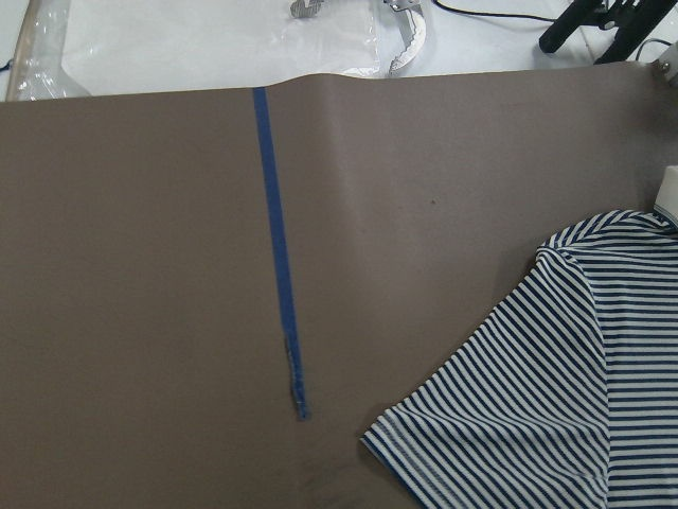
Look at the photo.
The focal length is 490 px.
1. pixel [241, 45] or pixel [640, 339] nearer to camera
pixel [640, 339]
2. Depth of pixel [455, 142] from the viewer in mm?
399
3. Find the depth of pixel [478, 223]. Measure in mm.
378
